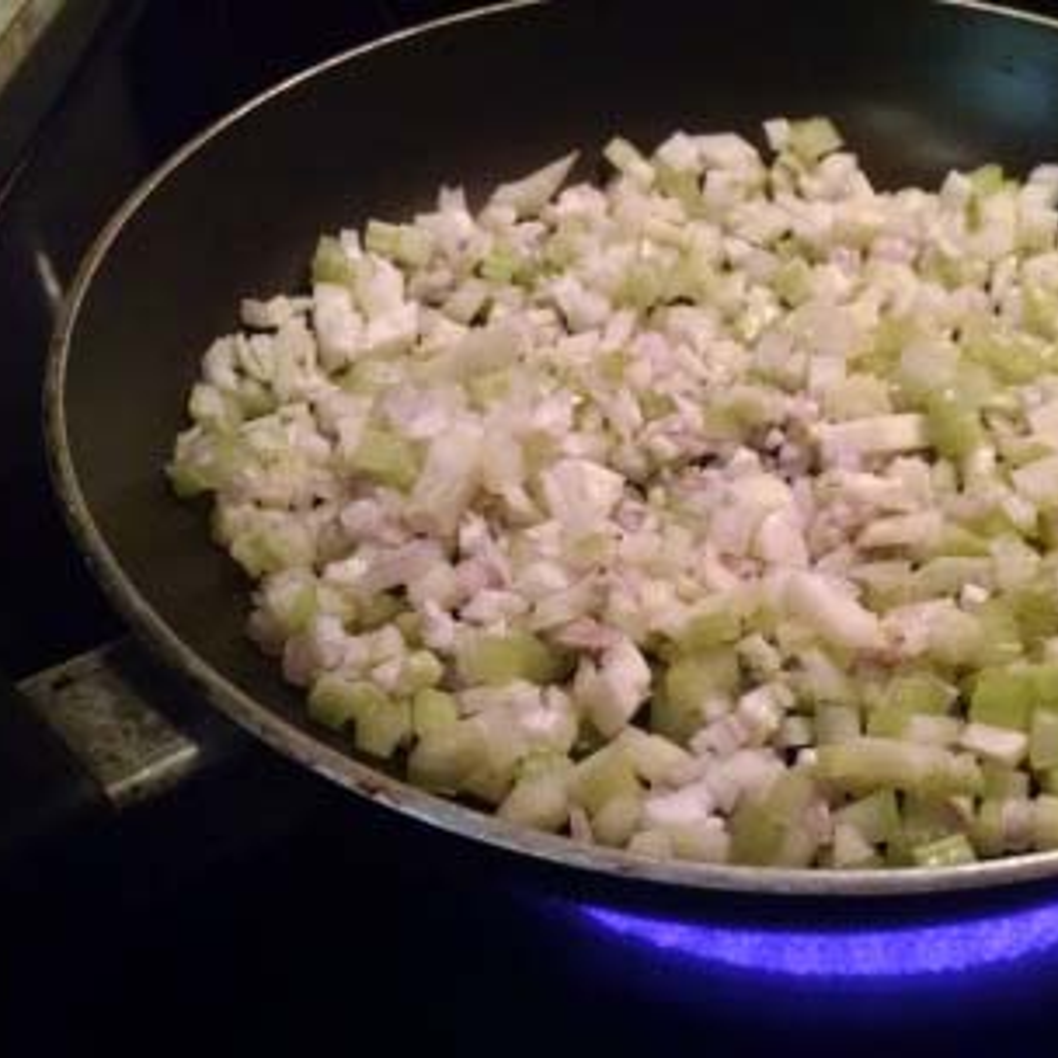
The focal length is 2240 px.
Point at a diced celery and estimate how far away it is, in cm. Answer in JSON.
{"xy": [896, 767], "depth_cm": 40.0}
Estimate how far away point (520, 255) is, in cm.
50.9
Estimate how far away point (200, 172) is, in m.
0.474
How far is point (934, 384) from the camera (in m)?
0.475
